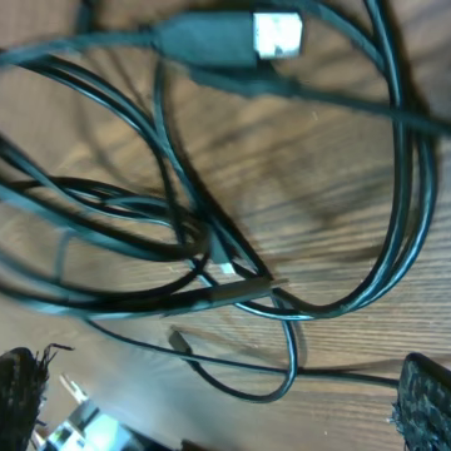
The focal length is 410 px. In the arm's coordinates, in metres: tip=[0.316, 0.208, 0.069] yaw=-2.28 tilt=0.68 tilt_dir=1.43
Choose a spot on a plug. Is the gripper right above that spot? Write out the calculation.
Plug: pixel (222, 38)
Going straight down, the gripper lands at: (355, 189)
Gap right in the image ≈ -0.045 m
Gap up in the image ≈ 0.047 m
Image right, in the arm's axes = (cos(yaw), sin(yaw)) = (cos(-2.28), sin(-2.28)) = (-0.651, -0.759)
Image up, in the arm's axes = (-sin(yaw), cos(yaw)) = (0.759, -0.651)
Move = gap right × image right + gap up × image up = -0.045 × (-0.651, -0.759) + 0.047 × (0.759, -0.651) = (0.065, 0.004) m
Goal = tip + move = (0.316, 0.208) + (0.065, 0.004) = (0.381, 0.212) m
Distance to move = √(0.065² + 0.004²) = 0.065 m
Lined up (within 0.02 m)? 0.065 ≥ 0.02, so no
